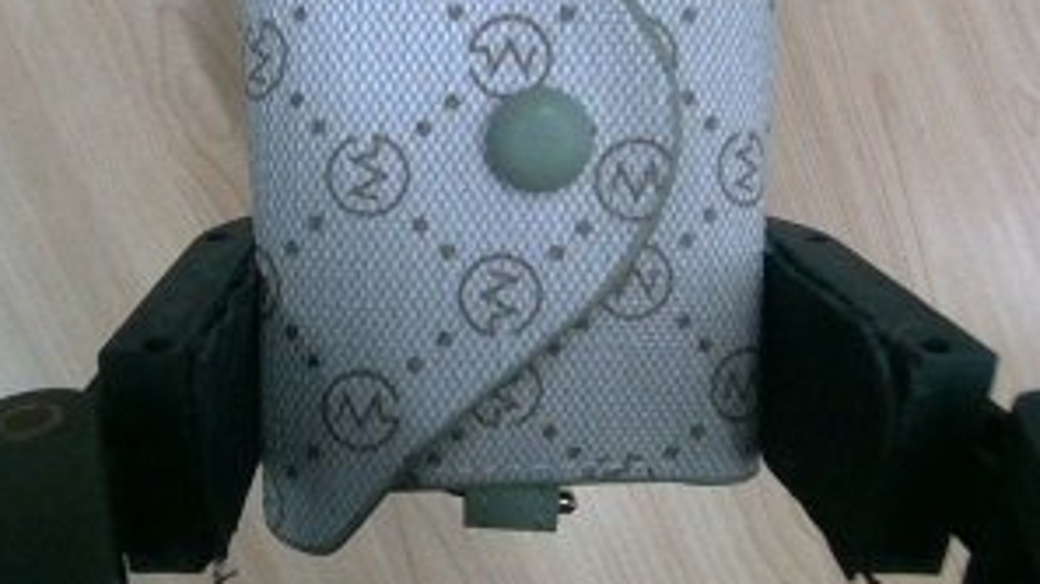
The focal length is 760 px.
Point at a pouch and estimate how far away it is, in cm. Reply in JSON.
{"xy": [505, 148], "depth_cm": 7.8}
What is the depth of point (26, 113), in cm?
22.8
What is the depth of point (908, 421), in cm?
6.7
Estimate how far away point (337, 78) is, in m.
0.08
